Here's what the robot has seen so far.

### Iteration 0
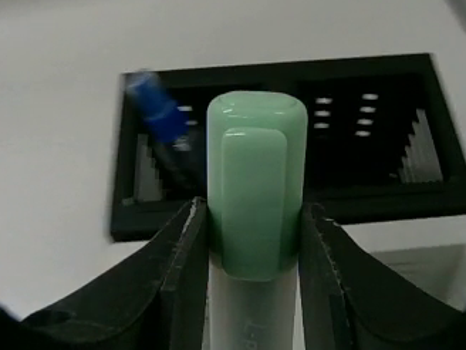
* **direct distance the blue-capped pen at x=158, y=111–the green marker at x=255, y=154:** 194 millimeters
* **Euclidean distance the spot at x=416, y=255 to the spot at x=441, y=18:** 328 millimeters
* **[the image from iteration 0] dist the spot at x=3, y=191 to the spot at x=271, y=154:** 373 millimeters
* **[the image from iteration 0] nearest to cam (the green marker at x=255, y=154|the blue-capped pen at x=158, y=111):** the green marker

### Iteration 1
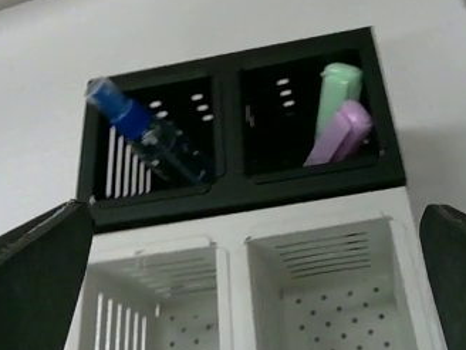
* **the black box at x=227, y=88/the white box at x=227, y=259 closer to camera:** the white box

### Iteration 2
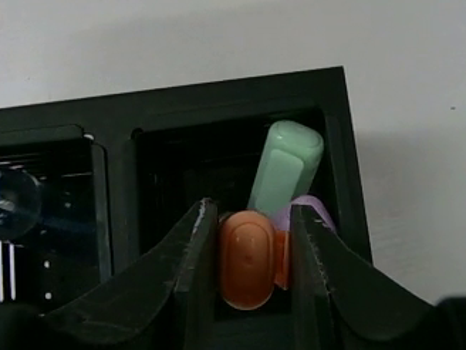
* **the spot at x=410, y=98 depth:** 340 millimeters
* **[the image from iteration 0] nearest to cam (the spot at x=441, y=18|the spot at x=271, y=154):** the spot at x=271, y=154
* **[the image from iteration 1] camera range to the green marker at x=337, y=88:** 328 millimeters

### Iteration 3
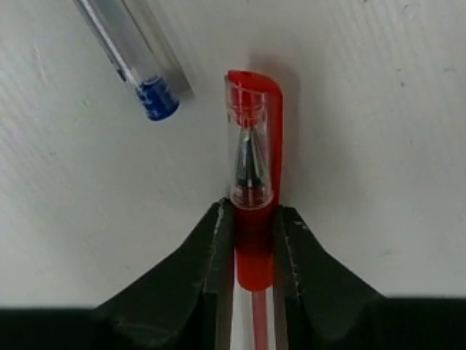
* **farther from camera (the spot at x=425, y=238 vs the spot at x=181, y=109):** the spot at x=425, y=238
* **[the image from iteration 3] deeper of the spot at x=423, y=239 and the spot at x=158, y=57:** the spot at x=423, y=239

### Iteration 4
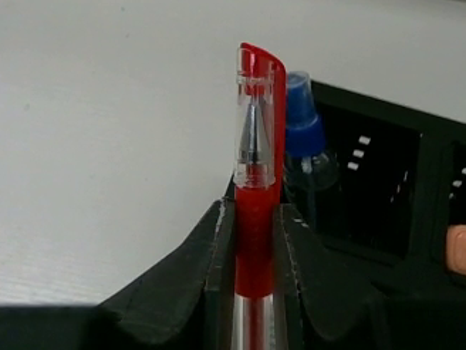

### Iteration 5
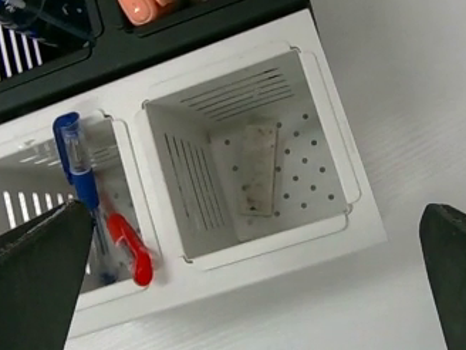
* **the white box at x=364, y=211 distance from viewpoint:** 230 millimeters
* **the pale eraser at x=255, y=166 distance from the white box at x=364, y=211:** 118 millimeters
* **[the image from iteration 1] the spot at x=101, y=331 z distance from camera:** 315 millimeters
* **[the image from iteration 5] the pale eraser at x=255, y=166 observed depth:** 339 millimeters
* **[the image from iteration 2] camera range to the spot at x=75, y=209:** 277 millimeters
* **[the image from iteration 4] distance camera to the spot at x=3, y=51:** 460 millimeters
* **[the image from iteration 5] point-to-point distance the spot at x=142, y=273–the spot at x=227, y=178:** 121 millimeters
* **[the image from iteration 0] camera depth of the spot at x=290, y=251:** 140 millimeters
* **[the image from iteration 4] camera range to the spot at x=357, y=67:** 480 millimeters
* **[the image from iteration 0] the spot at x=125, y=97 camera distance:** 324 millimeters
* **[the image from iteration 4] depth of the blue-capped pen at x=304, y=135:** 283 millimeters
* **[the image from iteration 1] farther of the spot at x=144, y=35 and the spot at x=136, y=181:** the spot at x=144, y=35
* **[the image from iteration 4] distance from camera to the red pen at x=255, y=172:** 130 millimeters
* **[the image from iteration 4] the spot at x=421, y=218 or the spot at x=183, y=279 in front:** the spot at x=183, y=279
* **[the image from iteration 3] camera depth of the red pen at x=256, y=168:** 129 millimeters
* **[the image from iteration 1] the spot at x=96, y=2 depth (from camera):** 588 millimeters
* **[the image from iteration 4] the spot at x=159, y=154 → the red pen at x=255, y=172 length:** 294 millimeters
